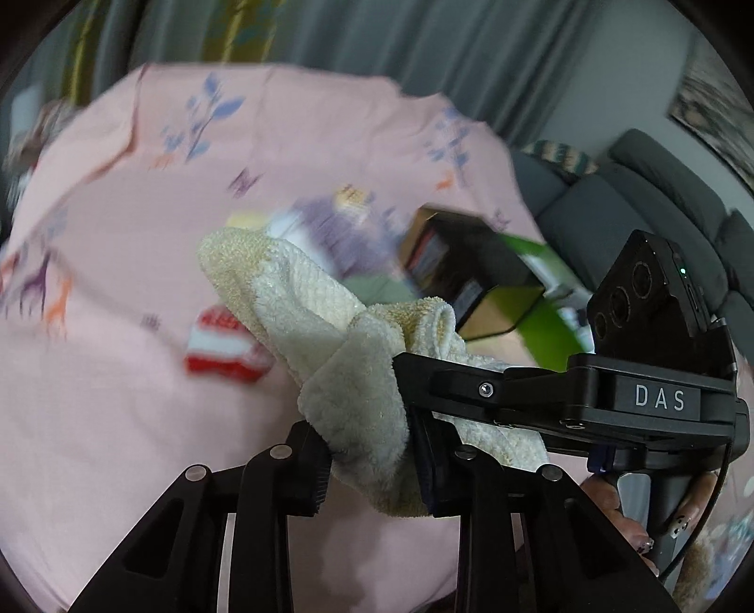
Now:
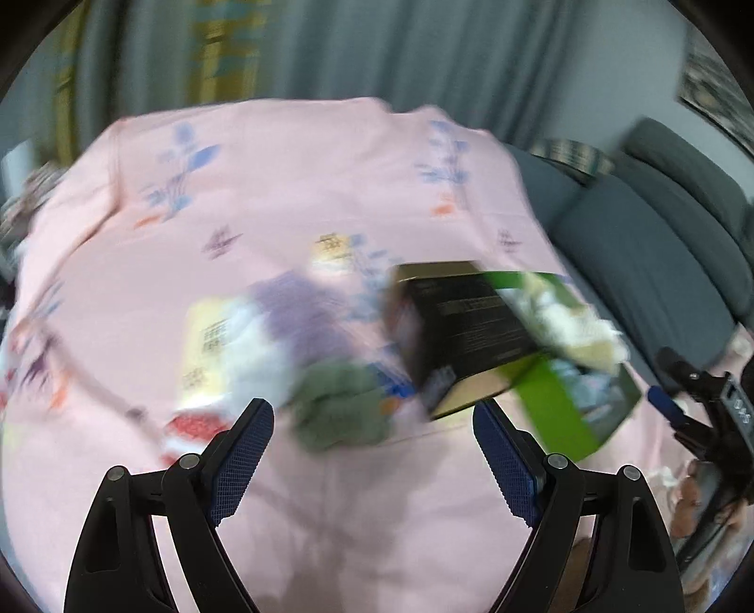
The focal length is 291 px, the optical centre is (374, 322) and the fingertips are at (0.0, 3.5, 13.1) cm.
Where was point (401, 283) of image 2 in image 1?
[421, 223]
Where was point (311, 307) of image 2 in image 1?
[349, 227]
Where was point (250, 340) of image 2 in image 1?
[294, 243]
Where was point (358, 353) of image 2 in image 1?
[390, 273]
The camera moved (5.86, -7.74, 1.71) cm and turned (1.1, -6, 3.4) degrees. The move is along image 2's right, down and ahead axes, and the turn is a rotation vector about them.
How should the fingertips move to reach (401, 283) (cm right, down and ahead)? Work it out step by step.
Match in image 1: (421, 223)
Lens distortion: too large to triangulate
Depth ≈ 29.4 cm
Right of the camera = (x − centre x) × depth ÷ focal length = (401 − 374) × 29.4 ÷ 291 = 2.7 cm
Down from the camera = (y − centre y) × depth ÷ focal length = (283 − 322) × 29.4 ÷ 291 = -3.9 cm
From the fingertips = (right, down, depth) − fingertips = (2.7, -3.9, 29.4) − (0.0, 3.5, 13.1) = (2.7, -7.4, 16.3) cm
If I closed now, would that point be between the fingertips? no
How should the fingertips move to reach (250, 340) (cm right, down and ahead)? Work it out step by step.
Match in image 1: (294, 243)
Lens distortion: small
Without the rotation = (294, 243) rotated by (-1.1, 6, -3.4) degrees = (322, 255)
Disparity in y = 255 − 340 = -85 px
Pixels from centre = 255 − 322 = -67 px
Depth = (focal length × move down − pixels from centre × move ahead) ÷ disparity = (291 × (-7.74) − (-67) × 1.71) ÷ (-85) = (-2252.34 − (-114.57)) ÷ (-85) = -2137.77 ÷ (-85) = 25.2 cm
Right of the camera ≈ -11.5 cm
Down from the camera ≈ 1.6 cm
From the fingertips = (right, down, depth) − fingertips = (-11.5, 1.6, 25.2) − (0.0, 3.5, 13.1) = (-11.5, -1.9, 12.1) cm
If I closed now, would that point be between the fingertips? no
